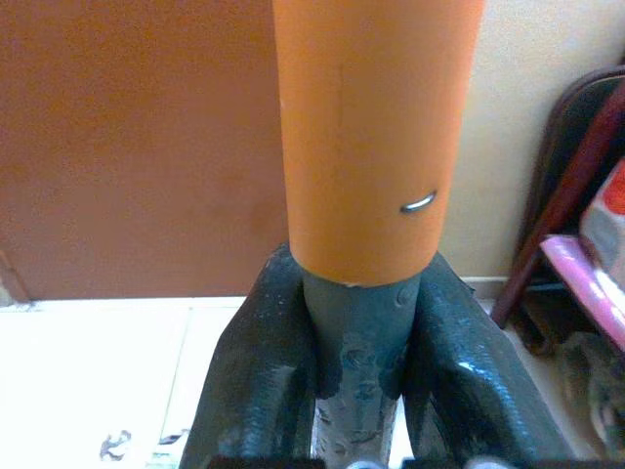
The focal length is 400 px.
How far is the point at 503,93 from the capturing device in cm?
79.5

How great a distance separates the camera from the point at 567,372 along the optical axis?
2.914 feet

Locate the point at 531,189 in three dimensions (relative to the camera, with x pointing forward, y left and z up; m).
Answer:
(0.903, -0.478, 0.101)

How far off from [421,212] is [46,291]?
1.175 m

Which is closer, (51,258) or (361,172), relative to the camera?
(361,172)

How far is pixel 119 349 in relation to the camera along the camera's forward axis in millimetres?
939

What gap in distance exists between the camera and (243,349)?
0.061m

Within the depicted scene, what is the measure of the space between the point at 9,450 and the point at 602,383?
3.855ft

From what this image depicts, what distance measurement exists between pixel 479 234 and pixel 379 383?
3.357 ft

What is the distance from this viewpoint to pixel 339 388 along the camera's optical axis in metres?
0.074

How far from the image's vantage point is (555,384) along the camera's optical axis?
3.007 ft

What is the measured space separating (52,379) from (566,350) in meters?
1.135

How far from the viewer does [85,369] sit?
896 mm

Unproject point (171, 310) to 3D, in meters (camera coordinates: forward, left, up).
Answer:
(1.030, 0.382, -0.197)

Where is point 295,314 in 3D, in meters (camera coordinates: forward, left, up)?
(0.067, 0.004, -0.013)

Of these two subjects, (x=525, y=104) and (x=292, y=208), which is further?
(x=525, y=104)

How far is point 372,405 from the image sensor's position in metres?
0.077

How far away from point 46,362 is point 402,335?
1.090m

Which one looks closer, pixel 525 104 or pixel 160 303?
pixel 525 104

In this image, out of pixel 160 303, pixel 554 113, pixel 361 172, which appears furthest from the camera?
pixel 160 303

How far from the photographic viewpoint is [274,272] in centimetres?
7.5

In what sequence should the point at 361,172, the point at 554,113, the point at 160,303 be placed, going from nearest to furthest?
1. the point at 361,172
2. the point at 554,113
3. the point at 160,303

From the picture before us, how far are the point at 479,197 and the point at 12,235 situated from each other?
41.95 inches
